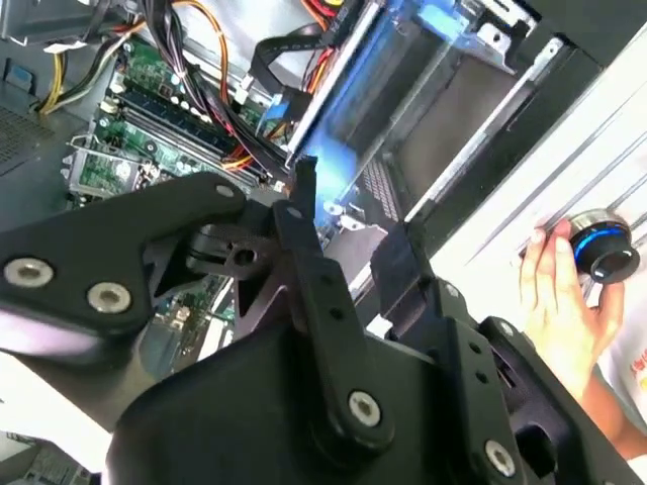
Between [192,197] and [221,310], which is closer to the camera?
[192,197]

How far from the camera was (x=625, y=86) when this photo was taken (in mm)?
350

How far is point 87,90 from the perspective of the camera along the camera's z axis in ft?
1.11

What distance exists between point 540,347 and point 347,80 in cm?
41.8

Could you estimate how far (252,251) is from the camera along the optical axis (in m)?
0.11

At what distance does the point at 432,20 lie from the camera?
0.605 feet

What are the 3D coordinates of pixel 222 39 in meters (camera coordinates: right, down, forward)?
(-0.078, -0.158, 0.313)

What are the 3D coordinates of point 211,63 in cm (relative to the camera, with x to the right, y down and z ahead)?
(-9.4, -15.2, 34.2)

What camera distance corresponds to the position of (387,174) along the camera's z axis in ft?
1.15

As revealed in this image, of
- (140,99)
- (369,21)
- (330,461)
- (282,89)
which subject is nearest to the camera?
(330,461)

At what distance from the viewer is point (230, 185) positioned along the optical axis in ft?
0.35

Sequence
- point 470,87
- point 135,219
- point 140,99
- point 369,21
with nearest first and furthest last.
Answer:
point 135,219 → point 369,21 → point 470,87 → point 140,99

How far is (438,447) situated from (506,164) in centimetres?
17.4

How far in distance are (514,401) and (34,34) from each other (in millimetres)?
272

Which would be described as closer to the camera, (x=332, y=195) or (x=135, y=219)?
(x=135, y=219)

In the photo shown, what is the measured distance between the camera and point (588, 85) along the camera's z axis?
0.611ft

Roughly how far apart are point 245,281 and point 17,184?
0.907 feet

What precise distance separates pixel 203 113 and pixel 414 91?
0.18 metres

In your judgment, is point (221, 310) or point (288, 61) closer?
point (288, 61)

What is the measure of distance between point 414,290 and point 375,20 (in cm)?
14.3

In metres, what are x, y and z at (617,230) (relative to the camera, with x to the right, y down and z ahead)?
(0.296, -0.010, 0.398)

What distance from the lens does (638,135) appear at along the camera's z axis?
14.70 inches

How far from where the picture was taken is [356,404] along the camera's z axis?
64mm
